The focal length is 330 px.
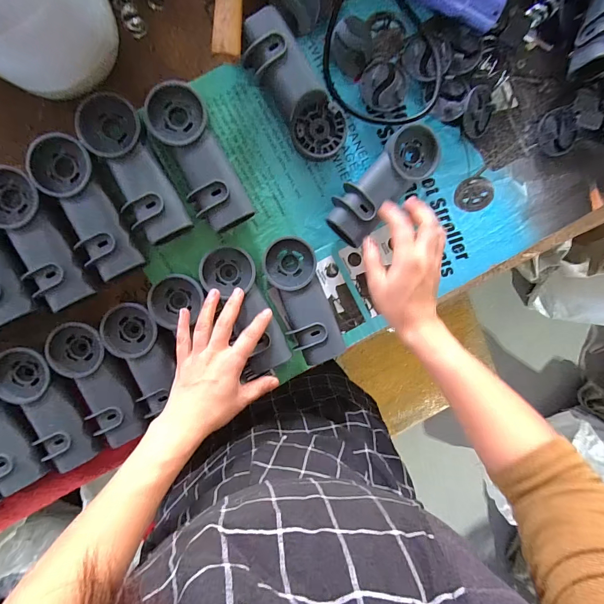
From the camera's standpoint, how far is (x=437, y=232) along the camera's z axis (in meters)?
0.35

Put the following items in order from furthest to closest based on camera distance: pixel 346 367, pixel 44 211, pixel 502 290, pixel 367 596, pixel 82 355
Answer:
pixel 502 290 → pixel 346 367 → pixel 82 355 → pixel 44 211 → pixel 367 596

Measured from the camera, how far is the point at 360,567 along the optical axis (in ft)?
0.58

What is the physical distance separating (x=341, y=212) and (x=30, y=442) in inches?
18.63

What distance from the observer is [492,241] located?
46.4cm

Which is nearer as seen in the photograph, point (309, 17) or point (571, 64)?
point (309, 17)

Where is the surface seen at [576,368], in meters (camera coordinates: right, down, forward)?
(1.158, 0.282, 1.409)

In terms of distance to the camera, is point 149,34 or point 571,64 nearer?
point 149,34

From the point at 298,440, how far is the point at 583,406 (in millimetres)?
1522

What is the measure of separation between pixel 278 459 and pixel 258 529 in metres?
0.18

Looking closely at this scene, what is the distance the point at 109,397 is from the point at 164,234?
0.21 meters

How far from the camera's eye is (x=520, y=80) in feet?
1.45

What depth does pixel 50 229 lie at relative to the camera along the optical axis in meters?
0.38

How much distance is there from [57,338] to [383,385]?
622mm

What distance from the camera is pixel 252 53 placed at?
1.191 feet

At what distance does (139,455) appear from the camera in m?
0.31

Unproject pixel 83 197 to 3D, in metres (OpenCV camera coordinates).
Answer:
(-0.244, -0.116, 0.371)

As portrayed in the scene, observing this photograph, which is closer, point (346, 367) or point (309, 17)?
point (309, 17)

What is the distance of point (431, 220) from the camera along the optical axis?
1.156 feet

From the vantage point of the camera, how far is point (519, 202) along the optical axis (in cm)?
46.1

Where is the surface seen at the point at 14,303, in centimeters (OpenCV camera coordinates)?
(-32.7, 0.2, 38.0)

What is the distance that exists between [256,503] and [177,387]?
16.5 cm

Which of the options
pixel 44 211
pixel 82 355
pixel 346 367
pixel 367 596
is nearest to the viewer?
pixel 367 596
